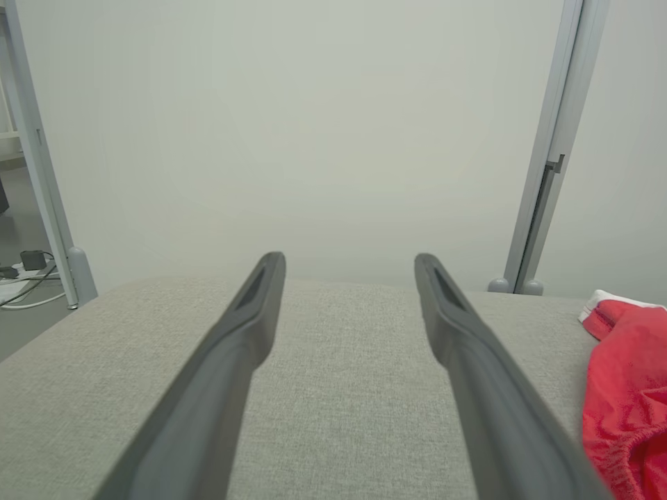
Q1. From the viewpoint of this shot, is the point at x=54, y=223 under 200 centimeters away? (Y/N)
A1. Y

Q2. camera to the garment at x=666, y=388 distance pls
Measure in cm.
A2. Along the camera's viewing axis, the garment at x=666, y=388 is 21 centimeters out.

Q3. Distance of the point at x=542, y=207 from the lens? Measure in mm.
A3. Measured from the camera, the point at x=542, y=207 is 627 millimeters away.

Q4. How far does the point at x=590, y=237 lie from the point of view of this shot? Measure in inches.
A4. Seen from the camera, the point at x=590, y=237 lies at a depth of 25 inches.

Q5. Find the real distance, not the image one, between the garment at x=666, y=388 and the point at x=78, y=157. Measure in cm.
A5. The direct distance between the garment at x=666, y=388 and the point at x=78, y=157 works out to 98 centimeters.

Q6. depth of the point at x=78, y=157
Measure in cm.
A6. In camera coordinates, the point at x=78, y=157 has a depth of 74 centimeters.

